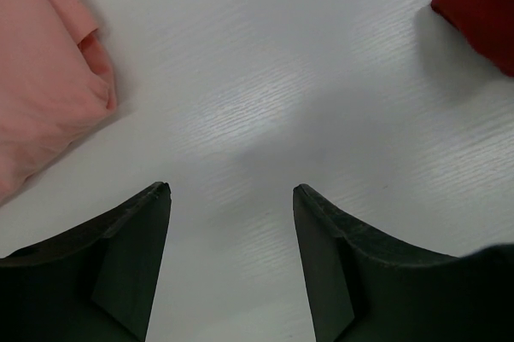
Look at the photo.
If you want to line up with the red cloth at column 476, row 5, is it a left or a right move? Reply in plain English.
The answer is right.
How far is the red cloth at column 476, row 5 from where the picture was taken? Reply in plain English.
Estimated at 18.0 cm.
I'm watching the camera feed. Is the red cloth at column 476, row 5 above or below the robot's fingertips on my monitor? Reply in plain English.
In the photo, the red cloth at column 476, row 5 is above the robot's fingertips.
